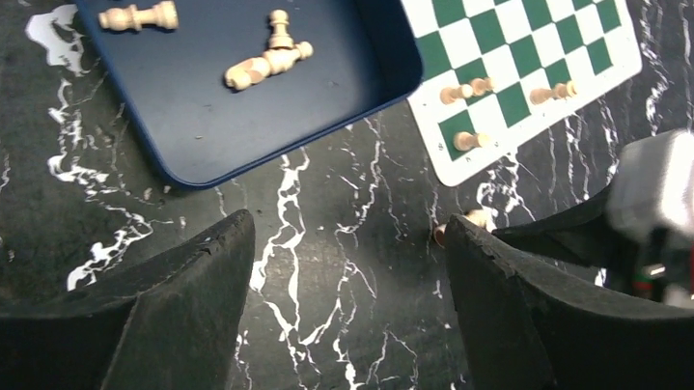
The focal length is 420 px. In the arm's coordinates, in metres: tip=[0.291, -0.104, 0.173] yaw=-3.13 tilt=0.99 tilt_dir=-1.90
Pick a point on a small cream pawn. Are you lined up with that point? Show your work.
Small cream pawn: pixel (119, 18)
Spot straight below the gripper: (246, 201)
Offset right in the image: about -0.081 m
Offset up in the image: about 0.110 m
Image right, in the arm's axes = (cos(yaw), sin(yaw)) = (cos(-3.13), sin(-3.13)) = (-1.000, -0.012)
Image up, in the arm's axes = (-sin(yaw), cos(yaw)) = (0.012, -1.000)
Move = offset right * image right + offset up * image up = -0.081 * (-1.000, -0.012) + 0.110 * (0.012, -1.000) = (0.082, -0.109) m
New position = tip + move = (0.291, -0.104) + (0.082, -0.109) = (0.373, -0.213) m
Distance to move = sqrt(0.082^2 + (-0.109)^2) = 0.136 m
Lined up (within 0.02 m)? 0.136 >= 0.02, so no
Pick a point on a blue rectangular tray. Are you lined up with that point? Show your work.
Blue rectangular tray: pixel (215, 129)
Spot straight below the gripper: (246, 201)
Offset right in the image: about -0.022 m
Offset up in the image: about 0.048 m
Image right, in the arm's axes = (cos(yaw), sin(yaw)) = (cos(-3.13), sin(-3.13)) = (-1.000, -0.012)
Image up, in the arm's axes = (-sin(yaw), cos(yaw)) = (0.012, -1.000)
Move = offset right * image right + offset up * image up = -0.022 * (-1.000, -0.012) + 0.048 * (0.012, -1.000) = (0.023, -0.048) m
New position = tip + move = (0.291, -0.104) + (0.023, -0.048) = (0.314, -0.152) m
Distance to move = sqrt(0.023^2 + (-0.048)^2) = 0.053 m
Lined up (within 0.02 m)? 0.053 >= 0.02, so no
